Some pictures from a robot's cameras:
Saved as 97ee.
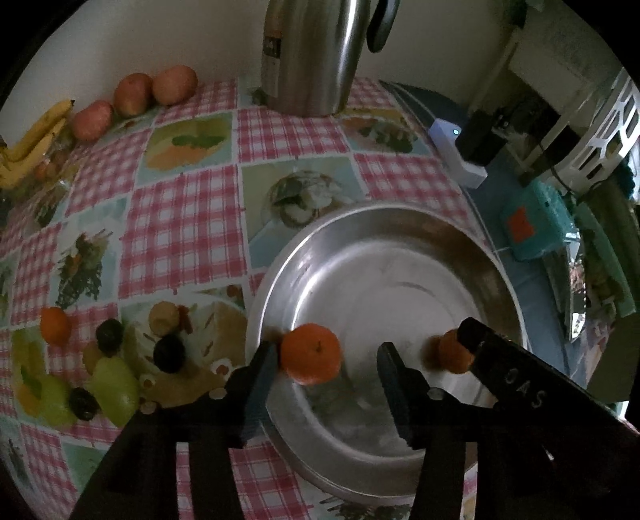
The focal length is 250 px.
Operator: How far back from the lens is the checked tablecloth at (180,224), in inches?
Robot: ~7.5 inches.
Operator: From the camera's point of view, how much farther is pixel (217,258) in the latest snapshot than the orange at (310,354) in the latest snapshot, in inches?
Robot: ~1.9 inches.
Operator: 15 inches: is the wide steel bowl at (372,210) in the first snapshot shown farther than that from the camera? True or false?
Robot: False.
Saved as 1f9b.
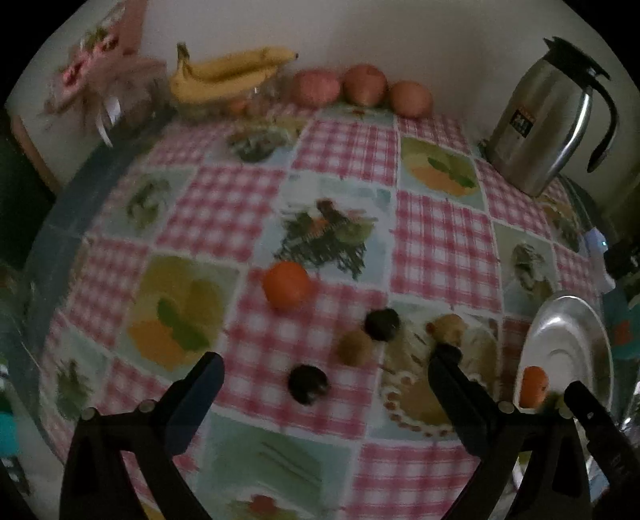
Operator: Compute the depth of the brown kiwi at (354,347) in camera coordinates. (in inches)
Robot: ~6.6 inches.
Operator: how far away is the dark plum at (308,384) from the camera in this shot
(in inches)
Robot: ~6.3 inches.
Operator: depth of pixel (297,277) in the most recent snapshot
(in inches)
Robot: ~7.2 inches.
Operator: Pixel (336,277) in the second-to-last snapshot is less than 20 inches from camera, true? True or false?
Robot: True.
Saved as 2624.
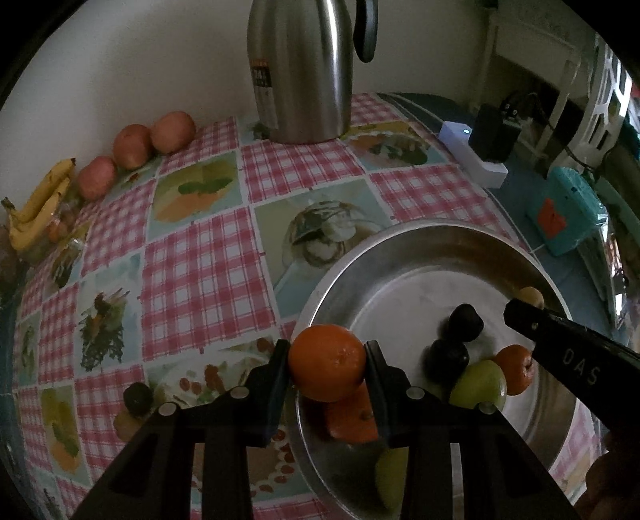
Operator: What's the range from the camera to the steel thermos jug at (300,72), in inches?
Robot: ~7.6 inches.
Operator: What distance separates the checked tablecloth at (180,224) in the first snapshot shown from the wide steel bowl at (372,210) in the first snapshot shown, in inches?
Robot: ~6.6 inches.
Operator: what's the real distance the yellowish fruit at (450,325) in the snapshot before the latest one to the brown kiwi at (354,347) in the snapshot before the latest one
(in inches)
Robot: ~3.2 inches.
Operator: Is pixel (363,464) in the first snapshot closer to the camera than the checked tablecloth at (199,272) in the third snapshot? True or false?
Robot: True.
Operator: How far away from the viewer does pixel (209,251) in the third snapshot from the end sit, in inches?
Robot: ~7.4 inches.
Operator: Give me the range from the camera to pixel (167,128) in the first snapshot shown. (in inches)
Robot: ~9.2 inches.
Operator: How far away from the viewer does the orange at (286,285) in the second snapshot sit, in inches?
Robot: ~7.1 inches.
